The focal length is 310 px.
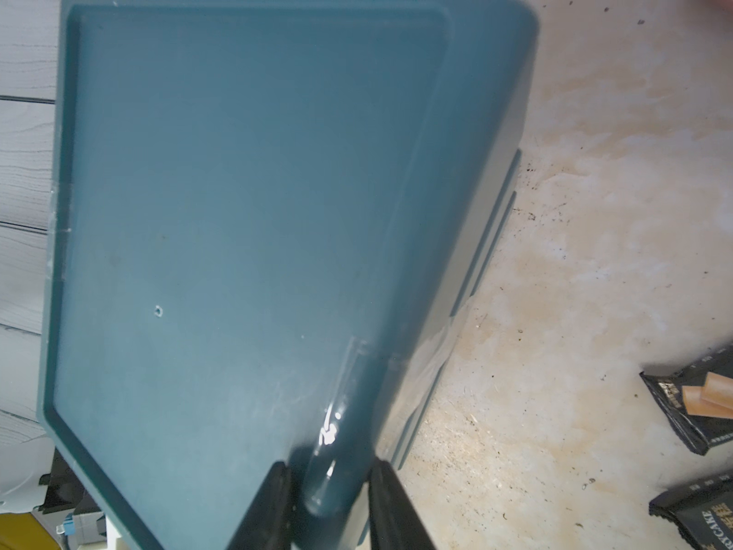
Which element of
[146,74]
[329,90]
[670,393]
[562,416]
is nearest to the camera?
[329,90]

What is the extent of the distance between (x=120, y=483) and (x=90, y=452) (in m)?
0.028

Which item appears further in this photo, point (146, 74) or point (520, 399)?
point (520, 399)

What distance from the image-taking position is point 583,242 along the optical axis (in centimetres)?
24.4

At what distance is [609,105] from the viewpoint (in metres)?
0.235

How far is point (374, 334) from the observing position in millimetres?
74

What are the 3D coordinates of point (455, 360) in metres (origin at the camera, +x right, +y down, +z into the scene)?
(0.077, 0.071, 0.282)

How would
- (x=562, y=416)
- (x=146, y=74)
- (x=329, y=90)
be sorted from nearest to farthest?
(x=329, y=90) < (x=146, y=74) < (x=562, y=416)

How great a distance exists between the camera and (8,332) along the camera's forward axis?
438 mm

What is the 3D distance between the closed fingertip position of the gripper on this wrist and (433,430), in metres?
0.225

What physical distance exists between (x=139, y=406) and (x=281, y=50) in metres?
0.139

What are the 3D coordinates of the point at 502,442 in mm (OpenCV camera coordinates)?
(113, 132, 271)

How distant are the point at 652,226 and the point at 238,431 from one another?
27.8 cm

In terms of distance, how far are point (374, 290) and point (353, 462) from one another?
0.133 feet

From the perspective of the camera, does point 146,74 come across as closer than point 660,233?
Yes

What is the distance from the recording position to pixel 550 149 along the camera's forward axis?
24.9 cm

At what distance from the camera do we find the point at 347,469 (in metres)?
0.076

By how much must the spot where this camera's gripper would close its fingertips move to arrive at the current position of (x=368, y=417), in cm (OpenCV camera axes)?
(0.6, -2.1, -1.7)

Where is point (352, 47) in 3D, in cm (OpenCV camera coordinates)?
(-0.4, -5.4, 8.0)

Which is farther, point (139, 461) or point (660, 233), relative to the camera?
point (660, 233)

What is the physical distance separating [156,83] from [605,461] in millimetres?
348

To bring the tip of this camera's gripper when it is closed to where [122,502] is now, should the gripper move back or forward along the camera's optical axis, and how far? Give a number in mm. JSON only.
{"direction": "forward", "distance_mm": 34}

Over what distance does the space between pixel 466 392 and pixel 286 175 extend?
252mm

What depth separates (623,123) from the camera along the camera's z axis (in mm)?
233

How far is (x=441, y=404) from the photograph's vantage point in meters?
0.288

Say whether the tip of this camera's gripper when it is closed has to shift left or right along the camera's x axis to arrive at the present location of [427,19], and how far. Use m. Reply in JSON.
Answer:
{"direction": "right", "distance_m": 0.019}

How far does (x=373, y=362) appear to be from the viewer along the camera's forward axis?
7.4 cm
